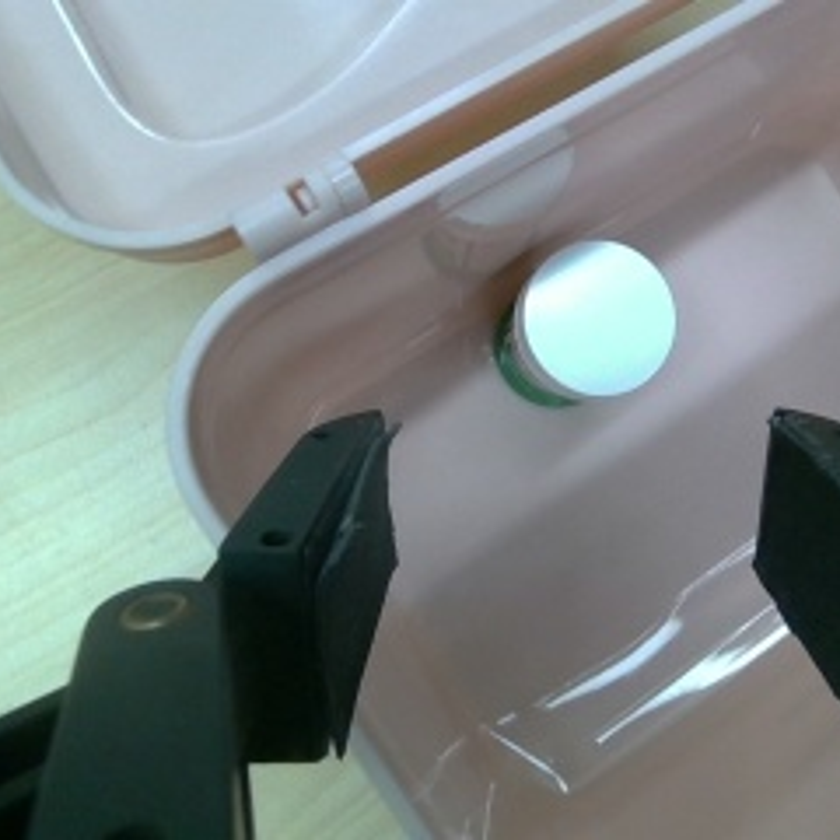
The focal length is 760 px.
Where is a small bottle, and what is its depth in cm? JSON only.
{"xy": [582, 341], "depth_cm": 19.1}
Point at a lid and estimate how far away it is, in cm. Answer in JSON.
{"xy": [180, 124], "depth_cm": 13.7}
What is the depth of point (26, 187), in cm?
11.4
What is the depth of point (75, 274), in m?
0.23
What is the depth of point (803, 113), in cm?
24.8
